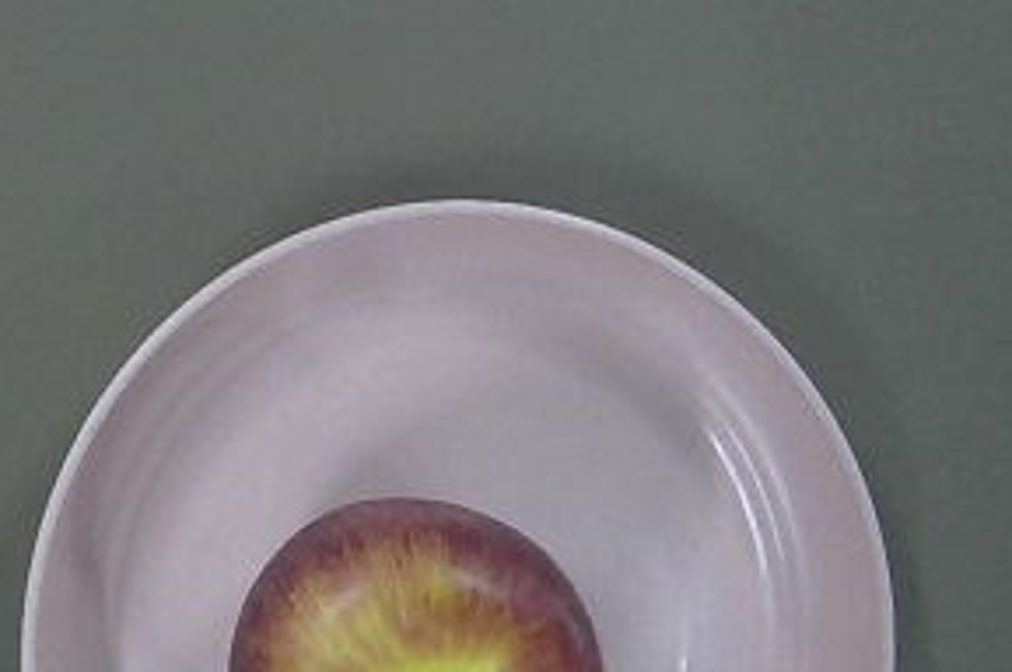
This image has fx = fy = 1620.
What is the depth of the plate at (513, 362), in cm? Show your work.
Physical size ~ 20.3 cm
Opposite edges: (26, 617), (891, 617)
Size in the image = 891 - 26 = 865 px
Distance = focal length * physical size / size in the image = 1620 * 20.3 / 865 = 38.0 cm
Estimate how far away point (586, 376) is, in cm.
39.9
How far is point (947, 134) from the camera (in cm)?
42.1
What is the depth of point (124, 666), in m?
0.383
